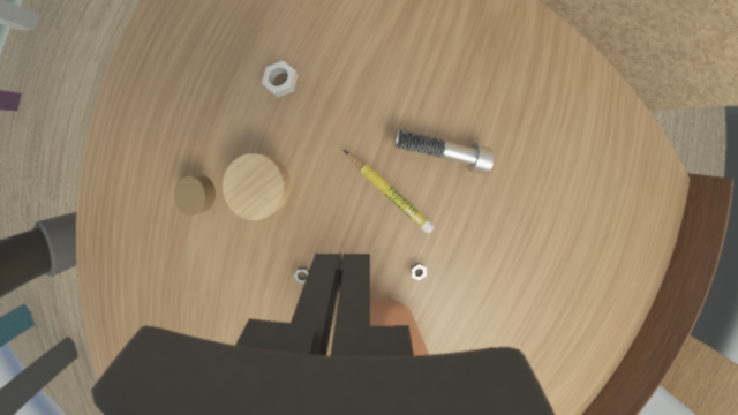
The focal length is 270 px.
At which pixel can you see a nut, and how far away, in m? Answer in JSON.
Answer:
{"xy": [273, 73], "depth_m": 0.198}

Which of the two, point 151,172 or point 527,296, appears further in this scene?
point 527,296

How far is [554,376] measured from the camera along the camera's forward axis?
28.5 centimetres

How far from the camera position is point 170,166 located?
0.687ft

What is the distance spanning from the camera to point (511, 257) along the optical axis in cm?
24.5

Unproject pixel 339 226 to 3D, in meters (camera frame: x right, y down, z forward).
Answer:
(-0.025, 0.016, 0.229)

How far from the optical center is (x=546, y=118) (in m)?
0.226

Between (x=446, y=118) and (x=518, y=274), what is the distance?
177 mm

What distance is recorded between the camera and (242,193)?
194 millimetres

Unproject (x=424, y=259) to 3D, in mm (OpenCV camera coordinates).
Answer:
(51, 48, 238)

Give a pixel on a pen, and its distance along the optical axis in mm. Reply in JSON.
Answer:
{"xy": [391, 194], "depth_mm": 218}

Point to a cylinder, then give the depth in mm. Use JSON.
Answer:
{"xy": [256, 186], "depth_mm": 194}

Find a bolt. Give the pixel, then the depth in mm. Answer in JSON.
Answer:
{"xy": [447, 150], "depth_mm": 205}

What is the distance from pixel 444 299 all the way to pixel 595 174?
0.771 feet

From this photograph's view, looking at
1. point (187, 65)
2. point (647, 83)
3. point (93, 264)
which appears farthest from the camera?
point (647, 83)

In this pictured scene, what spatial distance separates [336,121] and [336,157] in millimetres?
30

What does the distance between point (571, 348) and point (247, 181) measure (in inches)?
18.17

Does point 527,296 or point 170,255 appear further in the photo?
point 527,296

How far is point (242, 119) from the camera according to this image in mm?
209

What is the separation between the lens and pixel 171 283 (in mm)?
226

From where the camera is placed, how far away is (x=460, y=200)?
232 mm
